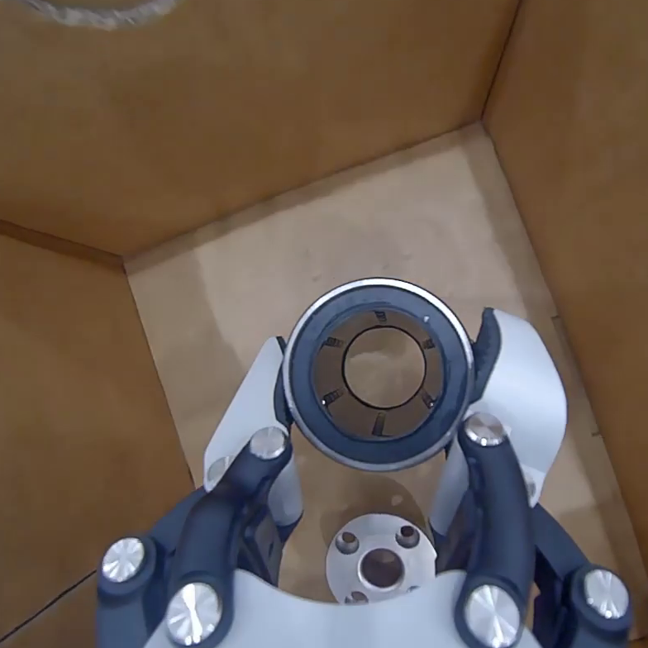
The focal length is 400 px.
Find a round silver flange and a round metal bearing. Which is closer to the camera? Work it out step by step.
Round silver flange: pixel (379, 556), depth ≈ 19.2 cm
Round metal bearing: pixel (397, 422), depth ≈ 10.9 cm
Depths: 10.9 < 19.2
Answer: round metal bearing
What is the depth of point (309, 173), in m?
0.200
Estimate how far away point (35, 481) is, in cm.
13.7
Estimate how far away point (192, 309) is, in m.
0.223
